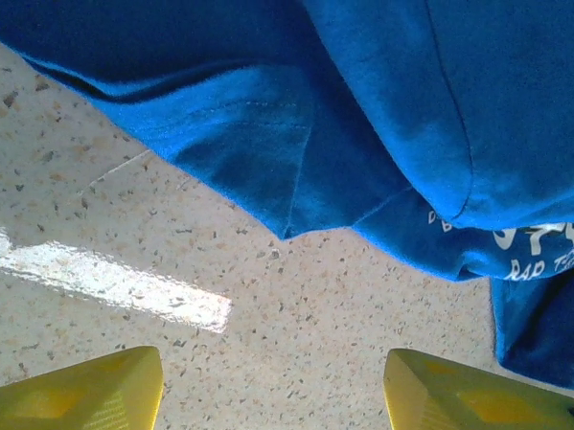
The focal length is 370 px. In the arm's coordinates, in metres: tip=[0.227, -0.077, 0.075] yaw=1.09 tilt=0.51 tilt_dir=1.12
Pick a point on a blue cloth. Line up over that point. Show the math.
Blue cloth: pixel (408, 124)
Spot straight below the gripper: (189, 251)
Gap right in the image: about 0.074 m
Gap up in the image: about 0.046 m
Image right, in the arm's axes = (cos(yaw), sin(yaw)) = (cos(1.09), sin(1.09)) = (0.462, 0.887)
Image up, in the arm's axes = (-sin(yaw), cos(yaw)) = (-0.887, 0.462)
Move = gap right * image right + gap up * image up = 0.074 * (0.462, 0.887) + 0.046 * (-0.887, 0.462) = (-0.007, 0.087) m
Goal = tip + move = (0.227, -0.077) + (-0.007, 0.087) = (0.220, 0.010) m
Length of the move = sqrt((-0.007)^2 + 0.087^2) = 0.087 m
Already lined up (within 0.02 m)? 0.087 >= 0.02, so no
